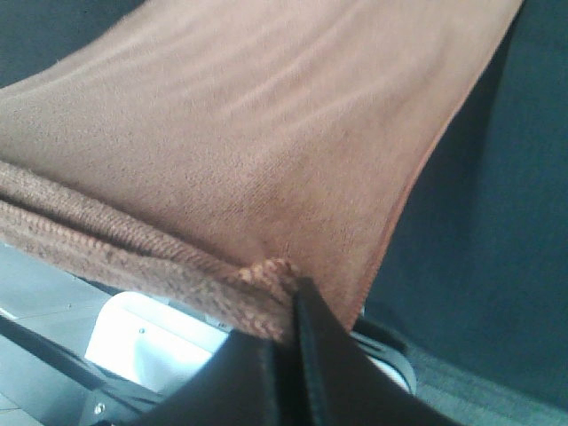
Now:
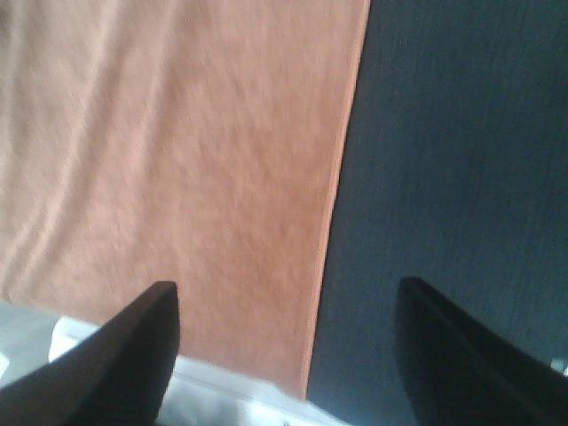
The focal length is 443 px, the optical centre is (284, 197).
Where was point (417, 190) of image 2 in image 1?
[524, 174]
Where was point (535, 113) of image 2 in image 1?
out of view
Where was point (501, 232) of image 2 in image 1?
out of view
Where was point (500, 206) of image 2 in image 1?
out of view
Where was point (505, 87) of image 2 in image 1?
out of view
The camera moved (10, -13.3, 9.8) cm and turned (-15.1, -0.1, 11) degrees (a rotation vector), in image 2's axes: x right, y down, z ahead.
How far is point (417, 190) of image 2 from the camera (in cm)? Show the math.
In image 1: (524, 174)
Lens distortion: small
With the camera's turn undone = (524, 174) rotated by (15.1, 0.1, -11) degrees = (520, 3)
Shift in y = 3 - 190 = -187 px
Pixels from centre = 3 - 197 = -194 px
Depth = (focal length * move down - pixels from centre * move ahead) / shift = (443 * (-13.3) - (-194) * 9.8) / (-187) = (-5891.9 - (-1901.2)) / (-187) = -3990.7 / (-187) = 21.3 cm
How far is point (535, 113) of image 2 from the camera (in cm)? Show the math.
In image 1: out of view, so can't triangulate
Depth ≈ 19.2 cm
